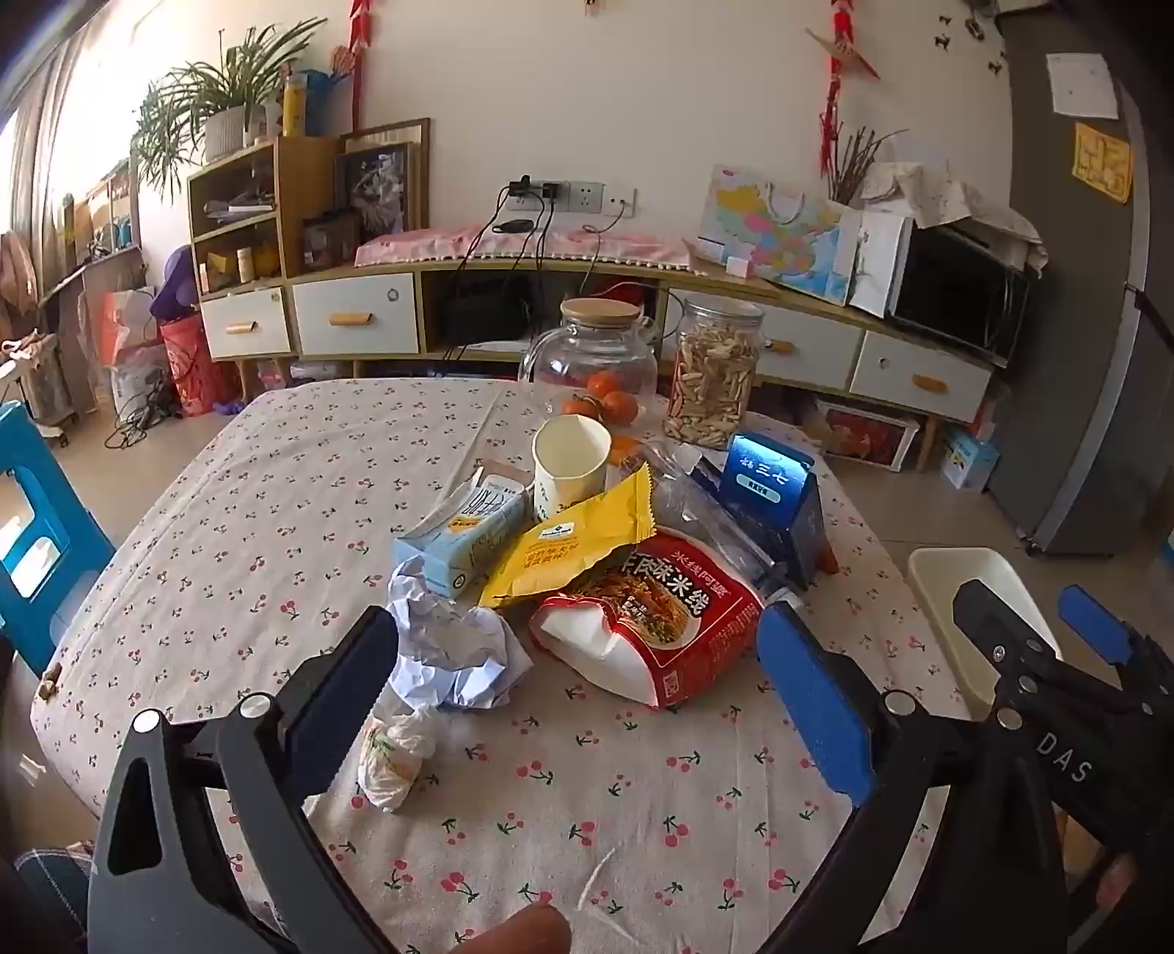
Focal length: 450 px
Is the red snack bag near (650,627) at a smaller or larger distance from the camera than the white trash bin near (939,571)? Say closer or farther. closer
Is the white trash bin near (939,571) at a smaller or larger distance from the camera than the blue box near (768,488)? Say closer or farther. farther
The red snack bag near (650,627) is fixed. To meet it, should the paper cup go farther from the camera or closer to the camera? Reply with one of those two words. closer
As the frame is displayed, does the paper cup sit down or up from the red snack bag near (650,627)? up
For the yellow wrapper, the stationary target, which direction must the white trash bin near (939,571) be moved horizontally in the image? left
To reach the white trash bin near (939,571), which way would the red snack bag near (650,627) need to slide across the image, right or left? right
Moving the blue box near (768,488) horizontally to reach the paper cup: right or left? left
